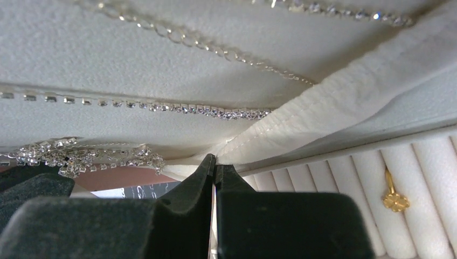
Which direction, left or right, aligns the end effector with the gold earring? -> Right
